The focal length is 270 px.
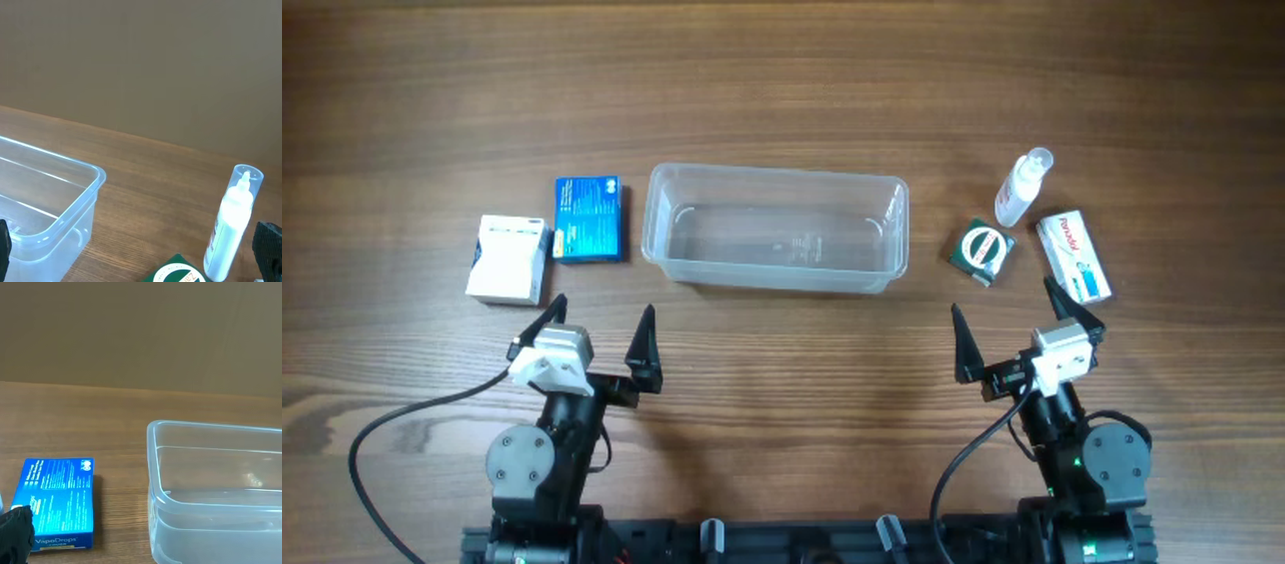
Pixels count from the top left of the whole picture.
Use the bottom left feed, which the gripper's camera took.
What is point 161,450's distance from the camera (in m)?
0.32

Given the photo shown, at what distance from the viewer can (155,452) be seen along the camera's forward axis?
25.6 centimetres

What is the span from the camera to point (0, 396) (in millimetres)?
524

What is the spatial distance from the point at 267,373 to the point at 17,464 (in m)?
0.57

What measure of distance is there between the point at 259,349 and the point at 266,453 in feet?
1.17

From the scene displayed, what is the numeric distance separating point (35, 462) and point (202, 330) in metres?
0.42

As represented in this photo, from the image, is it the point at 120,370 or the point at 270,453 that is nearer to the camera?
the point at 270,453

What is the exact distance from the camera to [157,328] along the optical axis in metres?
0.55

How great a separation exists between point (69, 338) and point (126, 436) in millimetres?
243

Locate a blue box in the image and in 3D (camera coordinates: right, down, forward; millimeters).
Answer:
(58, 502), at (-82, 80, 279)

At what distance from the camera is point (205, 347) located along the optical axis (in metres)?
0.59

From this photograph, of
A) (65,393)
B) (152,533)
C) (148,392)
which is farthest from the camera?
(148,392)

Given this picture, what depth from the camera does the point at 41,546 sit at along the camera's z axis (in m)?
0.26

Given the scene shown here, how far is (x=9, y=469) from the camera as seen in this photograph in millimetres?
358

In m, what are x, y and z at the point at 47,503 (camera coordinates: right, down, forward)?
(-0.093, 0.080, 0.277)

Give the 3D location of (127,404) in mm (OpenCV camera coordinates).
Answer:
(-25, -37, 547)

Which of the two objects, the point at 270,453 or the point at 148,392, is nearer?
the point at 270,453

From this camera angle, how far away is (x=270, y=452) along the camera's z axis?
0.33 metres
